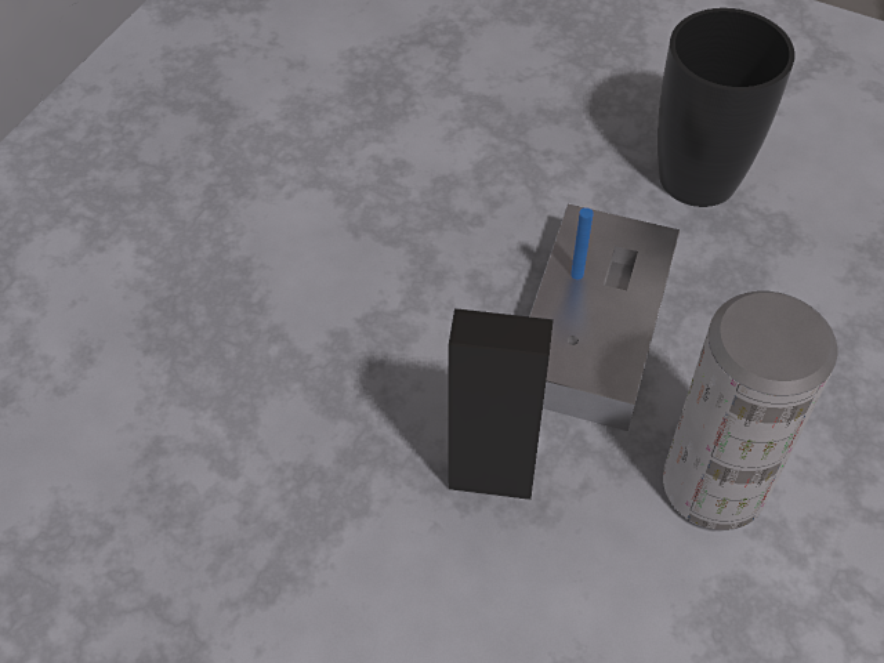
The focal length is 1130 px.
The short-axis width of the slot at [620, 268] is 0.5 inches.
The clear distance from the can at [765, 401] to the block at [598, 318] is 1.0 inches.
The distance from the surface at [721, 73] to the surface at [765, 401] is 10.9 inches.
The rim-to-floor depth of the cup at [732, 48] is 3.9 inches.
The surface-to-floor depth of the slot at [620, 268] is 0.5 inches.
